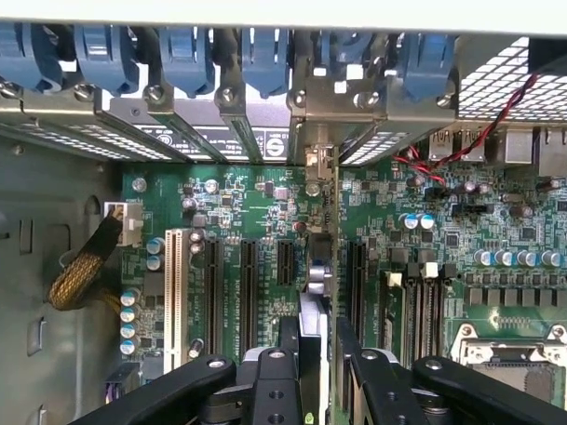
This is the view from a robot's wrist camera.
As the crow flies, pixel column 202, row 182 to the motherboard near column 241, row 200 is 25 mm.
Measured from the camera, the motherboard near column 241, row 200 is 213 mm away.
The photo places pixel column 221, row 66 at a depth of 100 mm.
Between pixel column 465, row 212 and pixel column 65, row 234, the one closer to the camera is pixel column 65, row 234.
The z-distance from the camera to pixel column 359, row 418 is 90 mm.
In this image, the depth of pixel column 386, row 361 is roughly 104 mm.
